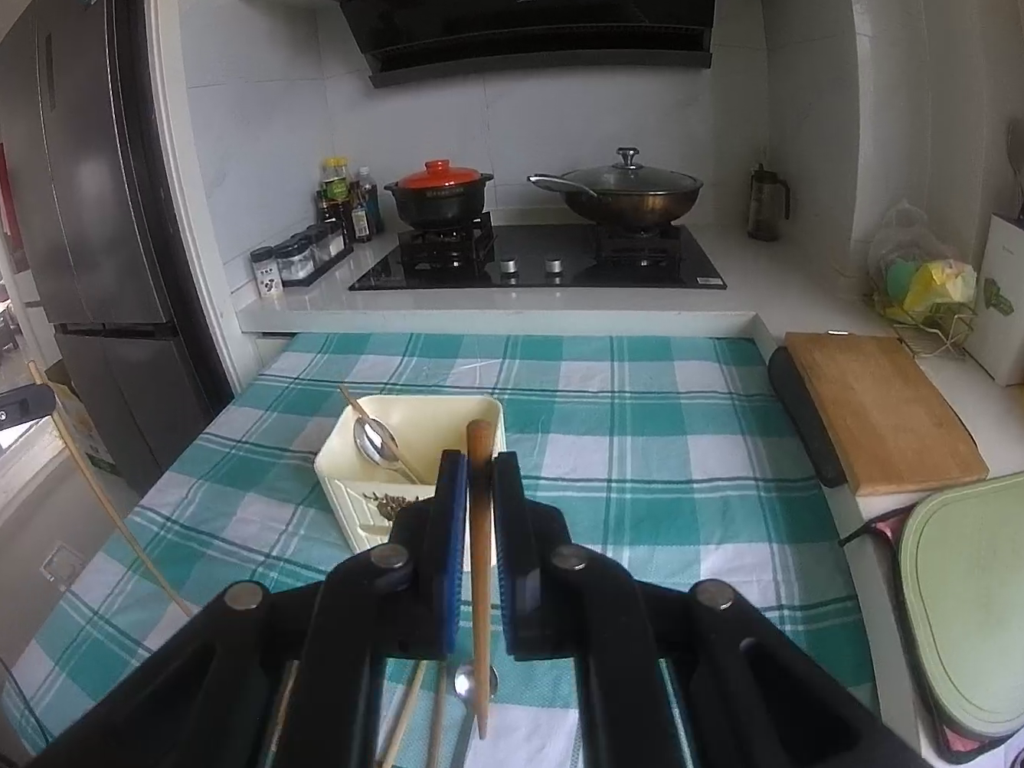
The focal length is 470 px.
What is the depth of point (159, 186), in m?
0.75
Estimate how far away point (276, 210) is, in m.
1.07
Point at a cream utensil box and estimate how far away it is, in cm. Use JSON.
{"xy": [423, 416], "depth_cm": 48.6}
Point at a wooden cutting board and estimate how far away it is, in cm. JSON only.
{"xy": [875, 413], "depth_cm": 40.0}
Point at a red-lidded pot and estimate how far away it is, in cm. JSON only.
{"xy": [440, 191], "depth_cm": 97.2}
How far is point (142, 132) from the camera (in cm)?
70.3
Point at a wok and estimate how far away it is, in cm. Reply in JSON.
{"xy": [626, 195], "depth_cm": 82.6}
